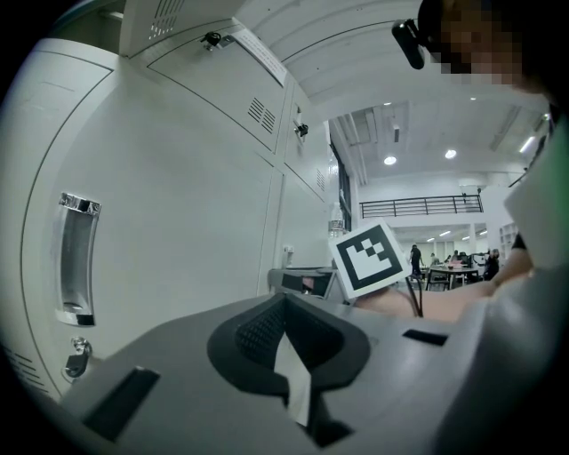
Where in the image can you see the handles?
[76, 361]

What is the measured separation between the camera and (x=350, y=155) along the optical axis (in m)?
4.32

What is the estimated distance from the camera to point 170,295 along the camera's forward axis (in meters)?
0.10

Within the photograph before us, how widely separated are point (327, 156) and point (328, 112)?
3.615ft

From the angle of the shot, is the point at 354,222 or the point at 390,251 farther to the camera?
the point at 354,222

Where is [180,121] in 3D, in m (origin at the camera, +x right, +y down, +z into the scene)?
(-0.124, -0.127, 0.112)

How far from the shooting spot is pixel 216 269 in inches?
5.99

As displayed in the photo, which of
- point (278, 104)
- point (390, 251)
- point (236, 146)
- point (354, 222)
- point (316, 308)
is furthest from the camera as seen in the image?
point (354, 222)

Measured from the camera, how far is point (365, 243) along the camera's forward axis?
0.12m

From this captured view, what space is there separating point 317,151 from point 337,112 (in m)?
1.21

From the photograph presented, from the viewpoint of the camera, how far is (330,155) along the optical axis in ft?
2.72

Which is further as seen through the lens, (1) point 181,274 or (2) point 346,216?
(2) point 346,216

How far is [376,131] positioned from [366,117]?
0.64 meters

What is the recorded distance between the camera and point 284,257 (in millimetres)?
262

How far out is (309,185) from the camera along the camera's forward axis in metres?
0.38

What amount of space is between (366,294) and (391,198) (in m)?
7.00

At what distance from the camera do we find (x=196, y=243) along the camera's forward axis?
5.33 inches

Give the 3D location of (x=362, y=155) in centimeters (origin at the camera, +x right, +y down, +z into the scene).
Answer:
(302.3, -274.4, 439.7)
